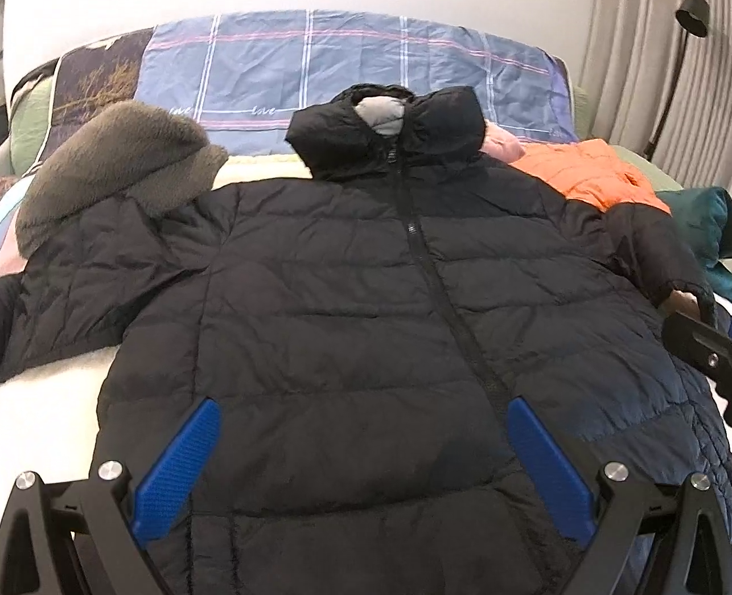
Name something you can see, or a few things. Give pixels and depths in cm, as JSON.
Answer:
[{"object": "black quilted puffer jacket", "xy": [339, 336], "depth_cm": 22.0}, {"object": "grey fleece garment", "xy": [116, 165], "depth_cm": 28.1}]

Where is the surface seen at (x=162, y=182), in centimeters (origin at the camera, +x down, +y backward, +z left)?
(-13.1, -33.6, 23.1)

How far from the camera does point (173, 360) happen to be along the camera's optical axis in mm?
185

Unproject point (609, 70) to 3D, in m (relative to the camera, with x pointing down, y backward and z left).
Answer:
(-0.998, -1.018, -1.071)

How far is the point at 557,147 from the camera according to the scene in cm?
57.4

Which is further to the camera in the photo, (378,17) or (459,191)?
(378,17)

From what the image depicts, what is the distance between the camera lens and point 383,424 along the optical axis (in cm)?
17.3

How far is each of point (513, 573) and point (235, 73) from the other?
45.71 inches

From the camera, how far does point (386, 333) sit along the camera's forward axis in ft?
0.75

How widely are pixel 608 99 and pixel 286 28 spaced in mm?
1344

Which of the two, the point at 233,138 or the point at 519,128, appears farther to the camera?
the point at 519,128

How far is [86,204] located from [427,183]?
0.38m

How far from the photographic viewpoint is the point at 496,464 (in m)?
0.16

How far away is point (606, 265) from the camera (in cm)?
31.8

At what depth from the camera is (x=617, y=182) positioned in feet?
1.35

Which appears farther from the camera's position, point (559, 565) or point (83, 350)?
point (83, 350)

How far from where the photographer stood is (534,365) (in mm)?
214

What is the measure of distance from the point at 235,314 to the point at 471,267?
0.663 feet
